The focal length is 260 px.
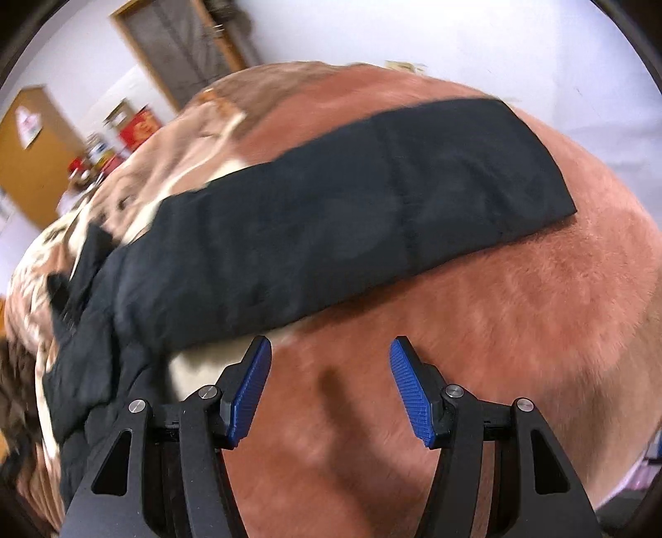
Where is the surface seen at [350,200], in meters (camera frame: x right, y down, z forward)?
(0.012, -0.047, 0.147)

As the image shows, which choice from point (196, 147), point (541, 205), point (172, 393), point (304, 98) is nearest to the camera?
point (541, 205)

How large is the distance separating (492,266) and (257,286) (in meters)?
0.141

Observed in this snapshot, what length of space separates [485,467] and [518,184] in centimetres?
15.2

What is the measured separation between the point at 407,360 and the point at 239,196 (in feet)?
0.546

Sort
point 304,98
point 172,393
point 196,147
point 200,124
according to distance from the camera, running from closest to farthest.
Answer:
point 172,393, point 304,98, point 196,147, point 200,124

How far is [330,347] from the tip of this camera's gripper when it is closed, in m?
0.021

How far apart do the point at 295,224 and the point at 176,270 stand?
100 millimetres

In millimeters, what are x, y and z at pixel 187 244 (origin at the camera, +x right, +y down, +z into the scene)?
(-110, -26, 174)

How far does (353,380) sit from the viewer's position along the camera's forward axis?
13.4 cm

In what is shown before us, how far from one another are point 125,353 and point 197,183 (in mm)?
257

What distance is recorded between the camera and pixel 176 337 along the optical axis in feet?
0.529

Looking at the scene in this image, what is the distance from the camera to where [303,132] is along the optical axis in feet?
0.726

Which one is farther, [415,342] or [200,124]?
[200,124]

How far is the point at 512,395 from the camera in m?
0.086

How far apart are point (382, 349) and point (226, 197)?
16.1 centimetres

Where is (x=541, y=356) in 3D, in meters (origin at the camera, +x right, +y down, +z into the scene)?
(0.101, 0.037, 0.085)

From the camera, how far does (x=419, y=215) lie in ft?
0.404

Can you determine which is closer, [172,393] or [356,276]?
[356,276]

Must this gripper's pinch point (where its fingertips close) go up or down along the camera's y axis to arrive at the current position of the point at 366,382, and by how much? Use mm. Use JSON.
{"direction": "down", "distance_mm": 21}

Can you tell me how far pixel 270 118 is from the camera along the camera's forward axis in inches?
10.47

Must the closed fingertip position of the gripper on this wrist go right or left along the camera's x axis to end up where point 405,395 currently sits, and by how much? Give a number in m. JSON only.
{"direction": "right", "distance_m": 0.030}

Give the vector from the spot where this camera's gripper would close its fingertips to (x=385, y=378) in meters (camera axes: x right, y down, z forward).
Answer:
(0.029, 0.017, -0.004)

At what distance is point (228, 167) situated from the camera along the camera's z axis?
0.288 meters

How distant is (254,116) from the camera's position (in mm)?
333

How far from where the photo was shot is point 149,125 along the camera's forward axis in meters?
1.654

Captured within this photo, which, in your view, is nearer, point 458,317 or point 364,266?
point 458,317
